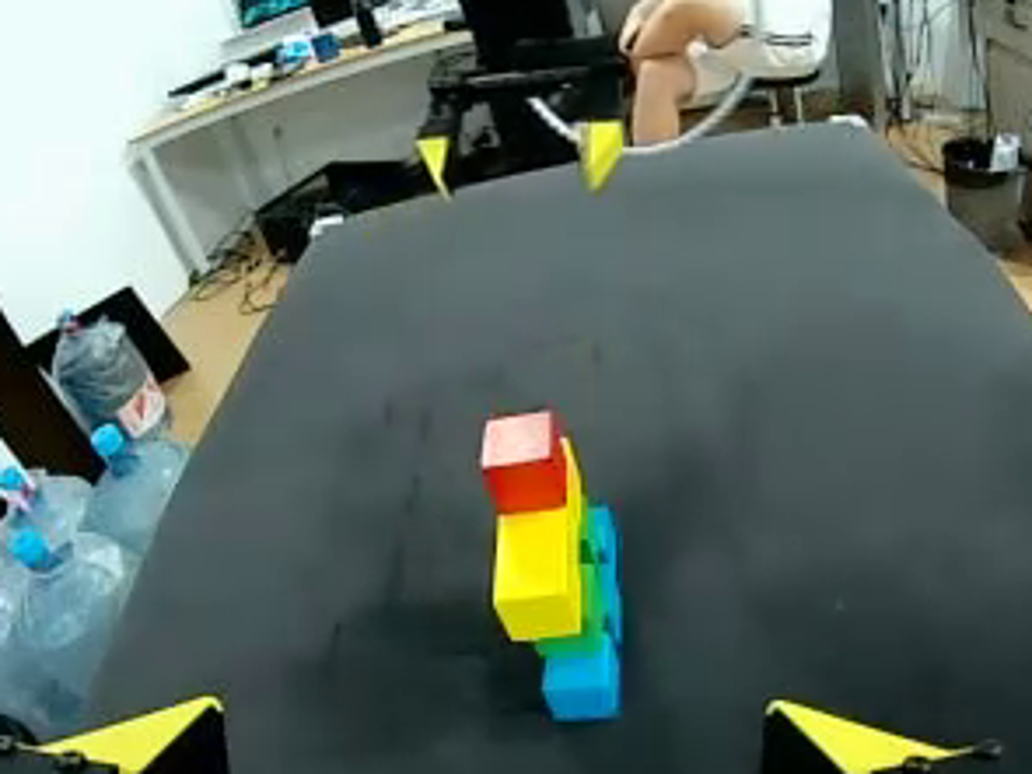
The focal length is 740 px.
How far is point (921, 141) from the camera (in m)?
2.255
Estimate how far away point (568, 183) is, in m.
0.793
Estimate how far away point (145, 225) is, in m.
2.666
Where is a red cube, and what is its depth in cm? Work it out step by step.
Position in the image: (519, 460)
Edges: (516, 418), (529, 508)
Apparent size = √((529 - 516)² + (508 - 418)²) = 91 px
Actual size ≈ 3.8 cm
Depth = focal length × actual size / apparent size = 740 × 3.8 / 91 = 30.9 cm
